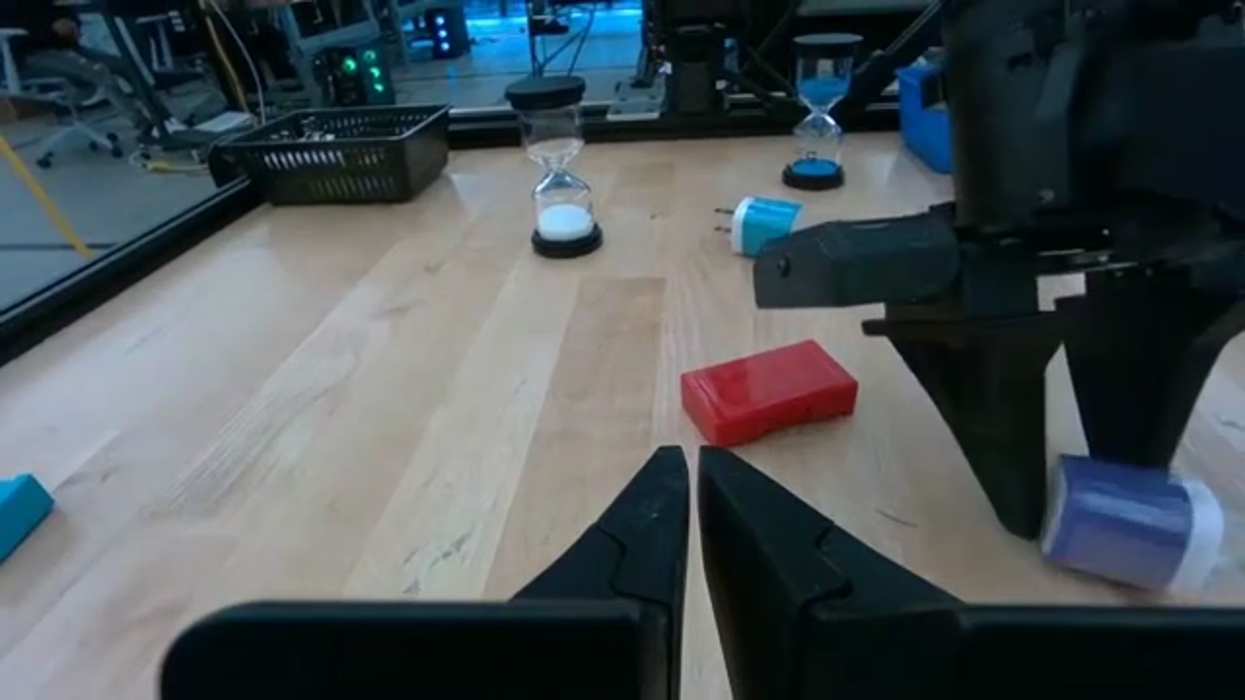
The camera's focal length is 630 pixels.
If you measured from the camera, would the blue plug at pixel (32, 494) or the sand timer at pixel (541, 98) be closer?
(A) the blue plug
(B) the sand timer

A

If I'm looking through this camera, how far away is the red block?
(A) 123 cm
(B) 72 cm
(C) 24 cm
(D) 42 cm

C

Figure out the length of the red block.
(A) 1 cm
(B) 6 cm
(C) 4 cm
(D) 2 cm

B

Determine the distance from the sand timer at pixel (541, 98) to the red block at pixel (784, 387).
(A) 21 cm
(B) 31 cm
(C) 15 cm
(D) 45 cm

A

